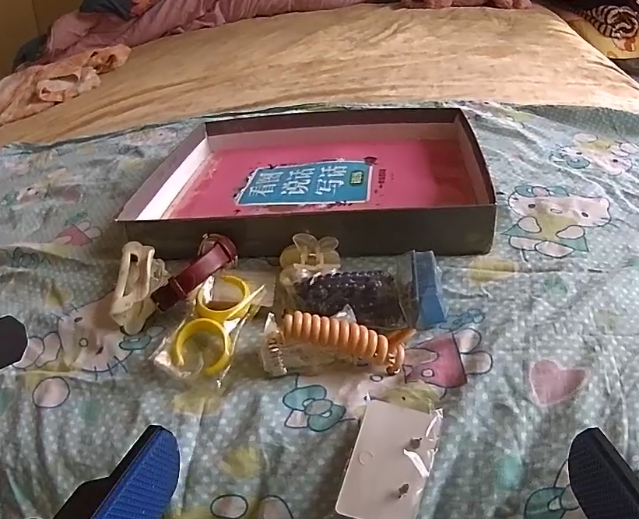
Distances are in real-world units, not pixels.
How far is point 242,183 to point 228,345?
Around 22.7 centimeters.

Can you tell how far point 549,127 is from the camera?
52.9 centimeters from the camera.

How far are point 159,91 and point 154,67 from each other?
Looks like 29.1 centimeters.

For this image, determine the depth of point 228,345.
I'd estimate 28.7 centimeters.

